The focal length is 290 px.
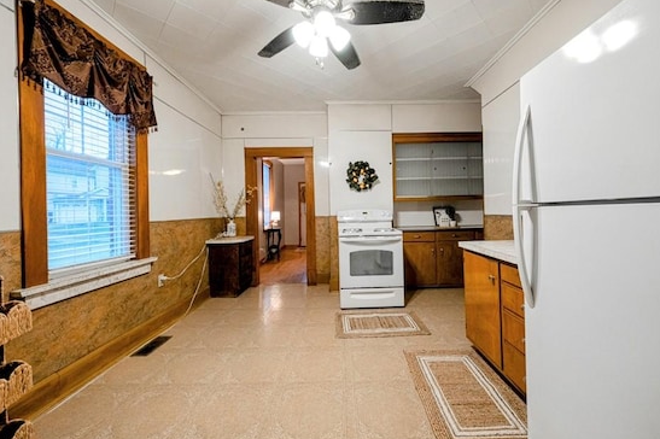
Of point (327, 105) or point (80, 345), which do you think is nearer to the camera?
point (80, 345)

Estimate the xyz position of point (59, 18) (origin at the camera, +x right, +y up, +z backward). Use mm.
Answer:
(-1617, 1209, -1761)

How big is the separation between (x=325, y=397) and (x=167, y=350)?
1488 millimetres

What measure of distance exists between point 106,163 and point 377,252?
2682 millimetres

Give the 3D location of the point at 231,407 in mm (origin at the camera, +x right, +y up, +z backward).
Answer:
(-575, -1093, -1784)

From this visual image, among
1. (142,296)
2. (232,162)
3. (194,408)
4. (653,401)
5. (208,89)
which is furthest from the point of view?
(232,162)

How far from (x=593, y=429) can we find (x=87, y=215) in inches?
114

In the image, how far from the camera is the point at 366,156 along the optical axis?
4.14 metres

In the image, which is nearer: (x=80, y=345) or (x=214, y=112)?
(x=80, y=345)

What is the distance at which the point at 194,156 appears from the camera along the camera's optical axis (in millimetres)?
3656

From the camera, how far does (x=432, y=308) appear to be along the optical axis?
336 cm

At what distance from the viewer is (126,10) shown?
2.13 m

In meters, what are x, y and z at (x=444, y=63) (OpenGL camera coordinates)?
(1.19, 1.63, -2.92)

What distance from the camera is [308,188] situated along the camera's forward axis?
183 inches

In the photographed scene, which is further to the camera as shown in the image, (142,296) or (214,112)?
(214,112)

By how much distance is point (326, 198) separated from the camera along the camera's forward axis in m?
4.65

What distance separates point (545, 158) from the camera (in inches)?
39.3

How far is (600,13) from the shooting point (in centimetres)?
163

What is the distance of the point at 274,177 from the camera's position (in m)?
7.82

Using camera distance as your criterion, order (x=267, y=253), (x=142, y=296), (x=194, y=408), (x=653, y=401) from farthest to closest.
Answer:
(x=267, y=253), (x=142, y=296), (x=194, y=408), (x=653, y=401)

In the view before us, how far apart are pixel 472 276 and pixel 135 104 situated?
305cm

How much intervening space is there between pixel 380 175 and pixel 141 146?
2841 mm

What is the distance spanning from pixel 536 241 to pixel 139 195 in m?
2.90
